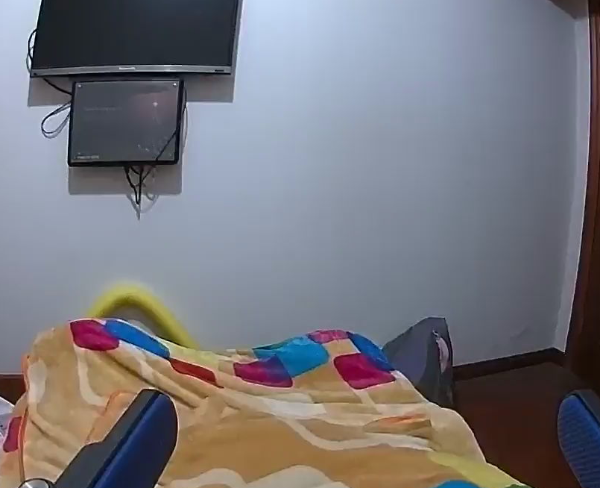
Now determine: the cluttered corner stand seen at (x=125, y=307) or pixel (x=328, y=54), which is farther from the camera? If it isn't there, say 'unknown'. unknown
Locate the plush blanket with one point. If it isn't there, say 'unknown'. (x=256, y=455)
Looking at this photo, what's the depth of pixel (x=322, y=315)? 1.77 m.
